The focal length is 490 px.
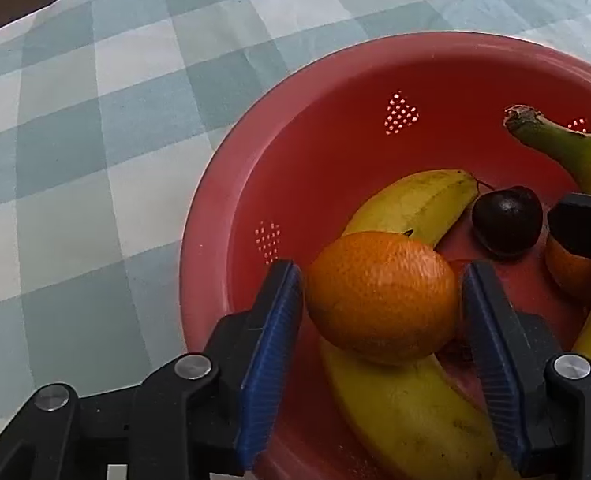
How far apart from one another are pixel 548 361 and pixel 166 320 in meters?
0.145

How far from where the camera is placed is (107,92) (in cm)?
25.1

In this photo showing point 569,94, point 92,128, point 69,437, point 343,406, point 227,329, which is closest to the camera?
point 69,437

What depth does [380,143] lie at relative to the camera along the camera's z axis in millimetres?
193

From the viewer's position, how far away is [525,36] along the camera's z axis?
0.254 metres

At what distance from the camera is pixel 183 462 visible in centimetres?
6.5

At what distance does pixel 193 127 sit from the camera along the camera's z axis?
0.235m

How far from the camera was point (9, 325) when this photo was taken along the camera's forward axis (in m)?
0.186

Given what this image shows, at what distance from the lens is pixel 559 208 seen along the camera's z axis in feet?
0.377

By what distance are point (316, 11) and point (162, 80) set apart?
104 millimetres

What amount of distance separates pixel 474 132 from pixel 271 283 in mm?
129

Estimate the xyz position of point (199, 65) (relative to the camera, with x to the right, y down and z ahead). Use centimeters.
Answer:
(-5.6, -9.5, 25.7)

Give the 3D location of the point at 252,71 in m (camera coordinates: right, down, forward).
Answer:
(-0.025, -0.090, 0.252)

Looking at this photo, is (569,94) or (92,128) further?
(92,128)

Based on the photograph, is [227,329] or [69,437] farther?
[227,329]

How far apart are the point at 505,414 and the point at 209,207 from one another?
3.98 inches

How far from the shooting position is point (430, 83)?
184 mm

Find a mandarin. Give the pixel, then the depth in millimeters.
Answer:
(382, 296), 99 millimeters
